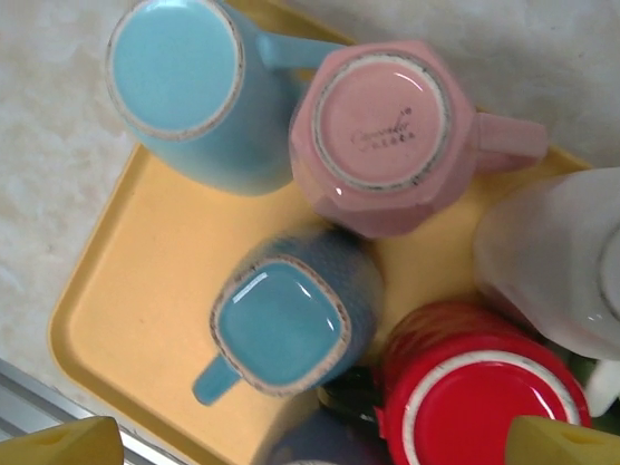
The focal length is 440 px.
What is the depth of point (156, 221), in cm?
27.9
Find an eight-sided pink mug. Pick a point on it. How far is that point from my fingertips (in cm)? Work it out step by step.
Where the fingertips would meet: pixel (314, 438), depth ≈ 9.3 cm
Eight-sided pink mug: pixel (384, 135), depth ≈ 15.2 cm
Ahead = object depth − fingertip depth = 15.2 − 9.3 = 5.9 cm
Right of the fingertips ≈ 2.5 cm
Down from the fingertips ≈ -8.3 cm
Distance = √(ahead² + right² + down²) = √(5.9² + 2.5² + (-8.3)²) = 10.5 cm
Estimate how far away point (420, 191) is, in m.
0.150
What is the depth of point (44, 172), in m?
0.293
